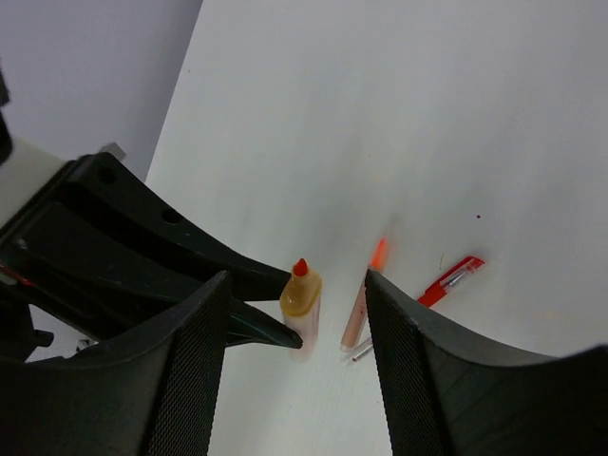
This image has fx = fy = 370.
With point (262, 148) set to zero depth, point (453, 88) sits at -14 centimeters.
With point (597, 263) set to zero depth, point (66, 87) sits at 33 centimeters.
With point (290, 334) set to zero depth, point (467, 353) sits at -10 centimeters.
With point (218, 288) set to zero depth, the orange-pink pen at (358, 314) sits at 20 centimeters.
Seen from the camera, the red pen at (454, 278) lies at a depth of 29 centimeters.
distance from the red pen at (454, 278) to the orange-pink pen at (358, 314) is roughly 9 centimeters
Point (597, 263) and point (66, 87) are 69 centimeters apart.
